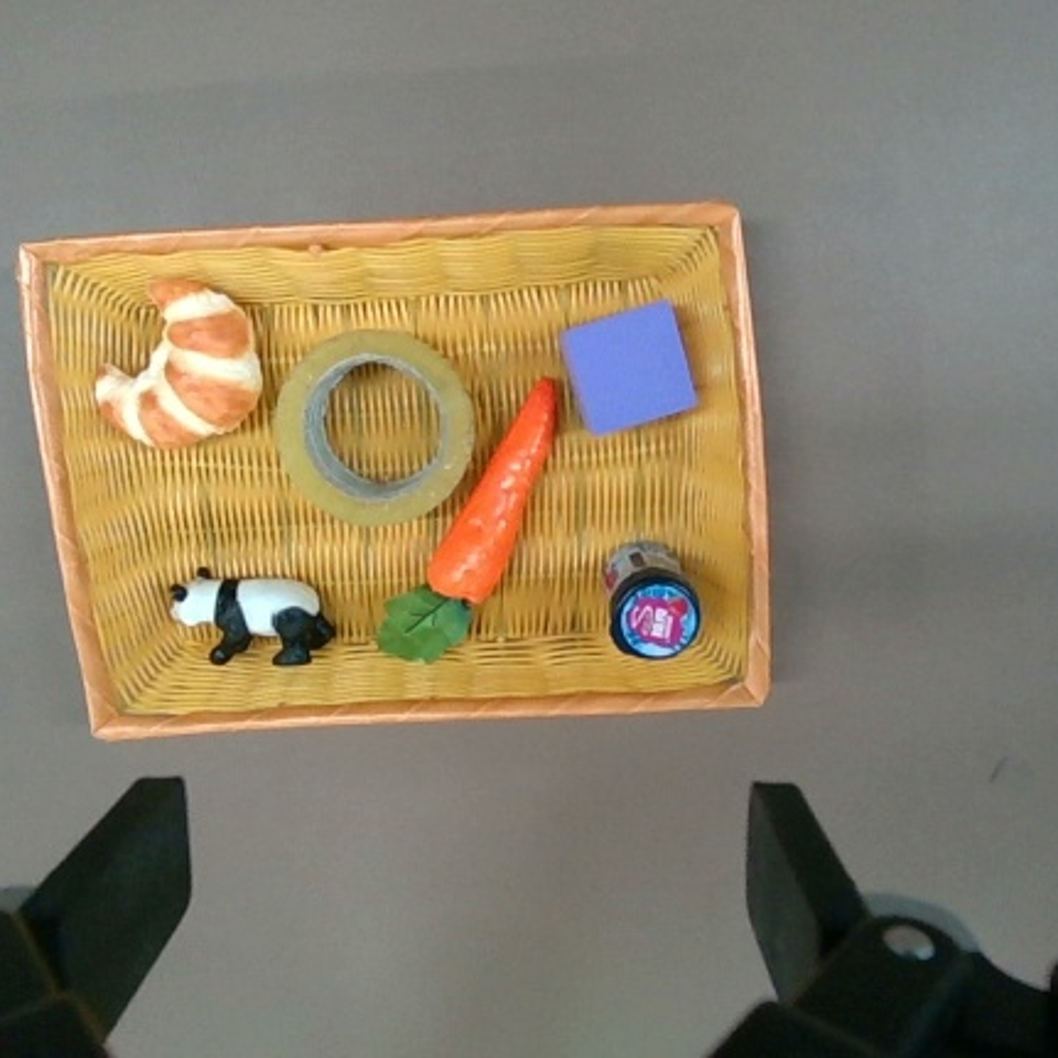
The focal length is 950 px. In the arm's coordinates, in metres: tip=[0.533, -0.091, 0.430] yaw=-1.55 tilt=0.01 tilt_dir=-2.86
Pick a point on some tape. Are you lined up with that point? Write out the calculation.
Tape: pixel (369, 504)
Going straight down, the gripper lands at: (509, 517)
Error right in the picture ≈ -0.080 m
Error up in the picture ≈ 0.012 m
Picture right, in the arm's axes = (cos(yaw), sin(yaw)) = (cos(-1.55), sin(-1.55)) = (0.021, -1.000)
Picture up, in the arm's axes = (-sin(yaw), cos(yaw)) = (1.000, 0.021)
Move = error right × picture right + error up × picture up = -0.080 × (0.021, -1.000) + 0.012 × (1.000, 0.021) = (0.010, 0.080) m
Target = tip + move = (0.533, -0.091) + (0.010, 0.080) = (0.543, -0.011) m
Length of the move = √(0.010² + 0.080²) = 0.081 m
Lined up (within 0.02 m)? 0.081 ≥ 0.02, so no
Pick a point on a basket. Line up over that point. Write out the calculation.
Basket: pixel (484, 285)
Going straight down, the gripper lands at: (509, 517)
Error right in the picture ≈ -0.012 m
Error up in the picture ≈ 0.136 m
Picture right, in the arm's axes = (cos(yaw), sin(yaw)) = (cos(-1.55), sin(-1.55)) = (0.021, -1.000)
Picture up, in the arm's axes = (-sin(yaw), cos(yaw)) = (1.000, 0.021)
Move = error right × picture right + error up × picture up = -0.012 × (0.021, -1.000) + 0.136 × (1.000, 0.021) = (0.136, 0.015) m
Target = tip + move = (0.533, -0.091) + (0.136, 0.015) = (0.669, -0.076) m
Length of the move = √(0.136² + 0.015²) = 0.137 m
Lined up before the move (within 0.02 m)? 0.137 ≥ 0.02, so no
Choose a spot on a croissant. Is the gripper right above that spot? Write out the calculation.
Croissant: pixel (202, 381)
Going straight down, the gripper lands at: (509, 517)
Error right in the picture ≈ -0.170 m
Error up in the picture ≈ 0.083 m
Picture right, in the arm's axes = (cos(yaw), sin(yaw)) = (cos(-1.55), sin(-1.55)) = (0.021, -1.000)
Picture up, in the arm's axes = (-sin(yaw), cos(yaw)) = (1.000, 0.021)
Move = error right × picture right + error up × picture up = -0.170 × (0.021, -1.000) + 0.083 × (1.000, 0.021) = (0.079, 0.172) m
Target = tip + move = (0.533, -0.091) + (0.079, 0.172) = (0.612, 0.081) m
Length of the move = √(0.079² + 0.172²) = 0.189 m
Lined up (within 0.02 m)? 0.189 ≥ 0.02, so no
